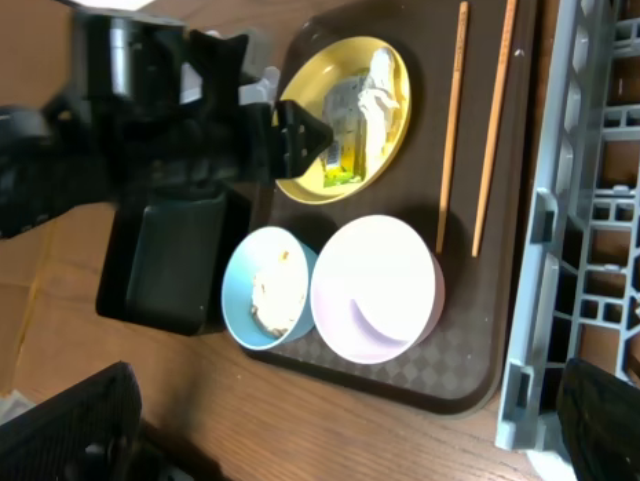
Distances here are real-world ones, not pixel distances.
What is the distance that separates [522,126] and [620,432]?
32.7 cm

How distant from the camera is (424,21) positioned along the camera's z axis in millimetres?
434

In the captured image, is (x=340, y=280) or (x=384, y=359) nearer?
(x=384, y=359)

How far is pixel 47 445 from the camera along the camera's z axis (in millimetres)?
72

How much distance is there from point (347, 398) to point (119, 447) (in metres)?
0.34

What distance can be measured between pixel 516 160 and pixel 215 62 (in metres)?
0.24

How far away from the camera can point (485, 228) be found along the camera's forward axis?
1.157 feet

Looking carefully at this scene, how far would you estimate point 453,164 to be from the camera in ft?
1.25

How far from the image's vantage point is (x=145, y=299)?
65.7 centimetres

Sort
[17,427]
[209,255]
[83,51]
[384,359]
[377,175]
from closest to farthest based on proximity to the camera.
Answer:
[17,427] → [83,51] → [384,359] → [377,175] → [209,255]

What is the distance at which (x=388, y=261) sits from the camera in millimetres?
388

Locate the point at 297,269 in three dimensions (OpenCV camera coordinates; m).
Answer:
(-0.022, 0.030, 0.465)

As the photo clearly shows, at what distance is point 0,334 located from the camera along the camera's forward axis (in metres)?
0.89

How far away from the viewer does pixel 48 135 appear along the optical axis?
278 mm

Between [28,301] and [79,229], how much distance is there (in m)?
0.20

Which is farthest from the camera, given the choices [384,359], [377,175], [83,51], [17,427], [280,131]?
[377,175]

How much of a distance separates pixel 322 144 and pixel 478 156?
14.3 cm

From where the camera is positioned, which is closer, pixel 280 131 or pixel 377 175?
pixel 280 131

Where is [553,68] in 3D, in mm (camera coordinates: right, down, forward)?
(135, -100, 250)

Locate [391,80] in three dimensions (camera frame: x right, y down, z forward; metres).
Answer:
(0.070, -0.155, 0.428)

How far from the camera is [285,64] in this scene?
552 millimetres

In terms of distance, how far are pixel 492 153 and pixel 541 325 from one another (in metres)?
0.17

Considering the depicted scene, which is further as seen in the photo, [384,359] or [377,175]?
[377,175]
